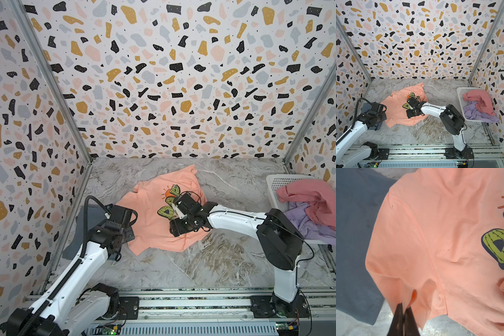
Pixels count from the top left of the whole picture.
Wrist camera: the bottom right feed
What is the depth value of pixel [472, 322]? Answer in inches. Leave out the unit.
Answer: 8.1
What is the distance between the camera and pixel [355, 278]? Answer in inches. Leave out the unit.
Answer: 5.9
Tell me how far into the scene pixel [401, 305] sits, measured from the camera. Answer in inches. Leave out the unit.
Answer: 3.4
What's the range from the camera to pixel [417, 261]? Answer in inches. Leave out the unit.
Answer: 7.3
